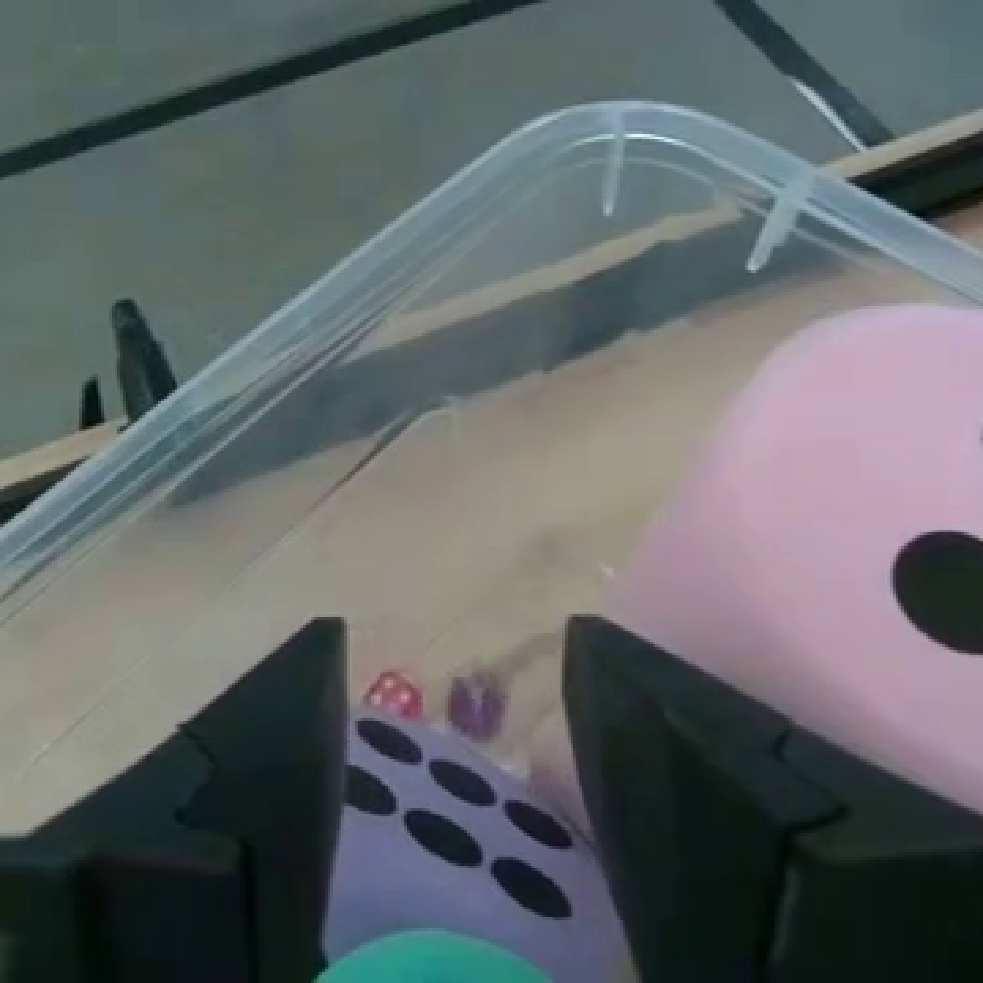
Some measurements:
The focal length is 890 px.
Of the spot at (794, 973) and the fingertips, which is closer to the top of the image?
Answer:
The fingertips.
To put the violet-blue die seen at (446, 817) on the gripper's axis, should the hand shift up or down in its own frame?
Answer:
Down.
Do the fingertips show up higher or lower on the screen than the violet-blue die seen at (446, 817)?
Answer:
Higher.
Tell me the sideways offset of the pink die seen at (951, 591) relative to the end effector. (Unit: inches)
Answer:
Right by 2.4 inches.
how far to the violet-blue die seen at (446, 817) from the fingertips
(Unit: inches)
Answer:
3.4 inches.
